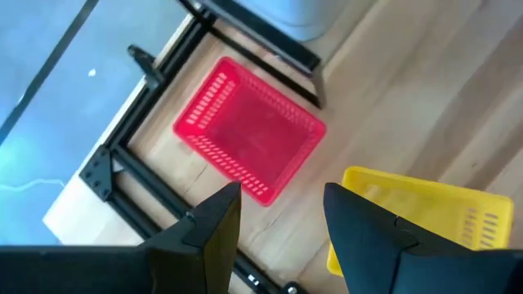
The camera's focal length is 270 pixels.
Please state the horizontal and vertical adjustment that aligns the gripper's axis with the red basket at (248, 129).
left by 0.032 m; down by 0.043 m
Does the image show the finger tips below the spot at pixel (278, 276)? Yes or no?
no
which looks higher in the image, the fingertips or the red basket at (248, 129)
the red basket at (248, 129)
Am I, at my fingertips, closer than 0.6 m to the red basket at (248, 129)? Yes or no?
yes
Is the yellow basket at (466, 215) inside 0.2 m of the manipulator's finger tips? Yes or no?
no
